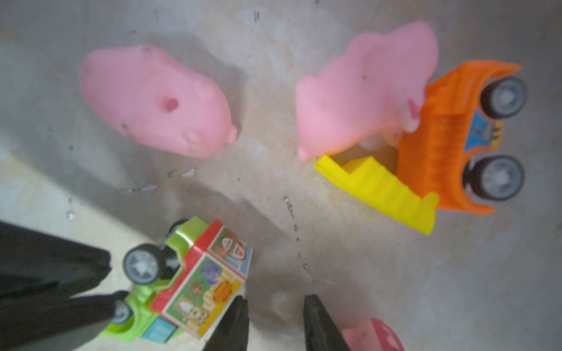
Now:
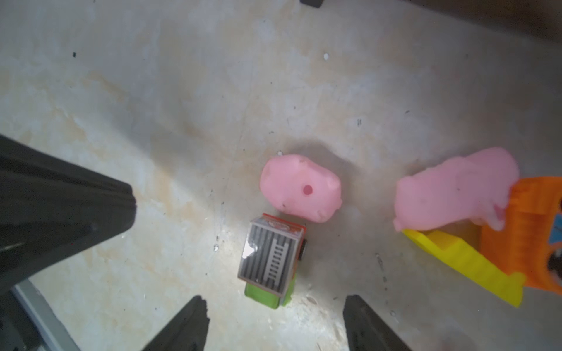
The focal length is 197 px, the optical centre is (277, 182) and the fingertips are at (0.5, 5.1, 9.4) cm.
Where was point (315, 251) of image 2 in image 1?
[210, 203]
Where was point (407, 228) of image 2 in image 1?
[312, 153]
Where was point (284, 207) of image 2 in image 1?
[125, 129]
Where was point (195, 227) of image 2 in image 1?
[33, 188]
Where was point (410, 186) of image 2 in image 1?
[310, 88]
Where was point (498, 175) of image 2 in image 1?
[416, 57]
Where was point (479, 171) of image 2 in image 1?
[393, 47]
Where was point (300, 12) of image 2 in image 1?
out of view
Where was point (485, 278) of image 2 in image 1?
[396, 204]
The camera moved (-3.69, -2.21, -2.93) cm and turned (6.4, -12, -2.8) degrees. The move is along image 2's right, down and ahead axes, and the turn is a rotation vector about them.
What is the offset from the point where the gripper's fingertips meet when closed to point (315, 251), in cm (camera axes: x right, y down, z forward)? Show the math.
In image 1: (210, 203)
Lens distortion: small
Without the rotation = (210, 203) rotated by (-6.4, 12, 2.8) degrees = (251, 222)
Shift in x = 251 - 315 = -64 px
Pixels from centre = 251 - 277 = -26 px
Depth = (focal length * move right - pixels from centre * move ahead) / shift = (197 * (-3.69) - (-26) * (-2.93)) / (-64) = (-726.93 - 76.18) / (-64) = -803.11 / (-64) = 12.5 cm
Right of the camera ~ 2.4 cm
Down from the camera ~ 4.1 cm
From the fingertips = (right, down, depth) - fingertips = (2.4, 4.1, 12.5) - (0.5, 5.1, 9.4) = (1.9, -1.0, 3.1) cm
Between the fingers? no
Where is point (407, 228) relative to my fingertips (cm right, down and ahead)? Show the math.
In image 1: (312, 153)
Lens distortion: small, but non-square pixels can throw off triangulation
Estimated depth ~ 9.8 cm
Right of the camera ~ 6.5 cm
Down from the camera ~ 2.1 cm
From the fingertips = (right, down, depth) - fingertips = (6.5, 2.1, 9.8) - (0.5, 5.1, 9.4) = (6.0, -3.0, 0.4) cm
Between the fingers? no
